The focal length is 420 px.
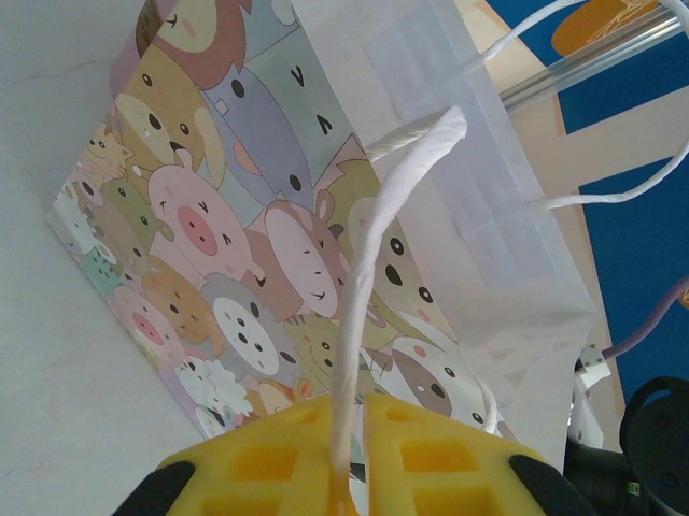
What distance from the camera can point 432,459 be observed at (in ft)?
0.233

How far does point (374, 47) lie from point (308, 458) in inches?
7.76

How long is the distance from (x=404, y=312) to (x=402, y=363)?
25 millimetres

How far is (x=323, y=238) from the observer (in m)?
0.132

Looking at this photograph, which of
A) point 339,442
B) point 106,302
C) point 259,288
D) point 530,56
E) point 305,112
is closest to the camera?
point 339,442

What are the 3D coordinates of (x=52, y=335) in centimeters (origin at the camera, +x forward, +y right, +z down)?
(27.9, -19.5, 5.2)

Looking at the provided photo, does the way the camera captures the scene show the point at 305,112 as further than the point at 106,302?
No

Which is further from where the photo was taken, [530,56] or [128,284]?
[530,56]

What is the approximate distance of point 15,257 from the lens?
0.903 ft

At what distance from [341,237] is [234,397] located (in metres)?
0.175

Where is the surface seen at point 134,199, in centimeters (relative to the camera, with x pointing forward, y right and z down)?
(19.6, -9.8, -2.7)

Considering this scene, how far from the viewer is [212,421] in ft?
1.012

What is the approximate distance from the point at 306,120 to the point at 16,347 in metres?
0.268

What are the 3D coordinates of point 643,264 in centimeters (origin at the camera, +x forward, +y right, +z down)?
(70.0, 49.8, 1.3)

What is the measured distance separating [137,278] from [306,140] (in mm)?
182

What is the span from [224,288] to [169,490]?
0.142 m

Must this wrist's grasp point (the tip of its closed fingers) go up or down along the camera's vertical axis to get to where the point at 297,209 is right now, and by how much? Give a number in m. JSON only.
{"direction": "up", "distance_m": 0.050}

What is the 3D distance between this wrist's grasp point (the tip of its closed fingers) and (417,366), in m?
0.055

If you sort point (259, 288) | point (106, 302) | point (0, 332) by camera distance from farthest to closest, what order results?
1. point (106, 302)
2. point (0, 332)
3. point (259, 288)

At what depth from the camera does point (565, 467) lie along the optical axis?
0.268 meters

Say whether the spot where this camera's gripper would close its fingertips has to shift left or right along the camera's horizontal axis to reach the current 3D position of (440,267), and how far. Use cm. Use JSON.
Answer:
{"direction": "right", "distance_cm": 5.5}

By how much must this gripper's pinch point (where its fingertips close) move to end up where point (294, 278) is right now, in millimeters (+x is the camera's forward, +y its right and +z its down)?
(63, -20, -27)

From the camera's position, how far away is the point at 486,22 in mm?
719

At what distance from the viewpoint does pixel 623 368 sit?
696 mm

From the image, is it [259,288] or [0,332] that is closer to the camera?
[259,288]

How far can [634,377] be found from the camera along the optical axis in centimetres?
68.3

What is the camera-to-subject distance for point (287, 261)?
15.2 cm
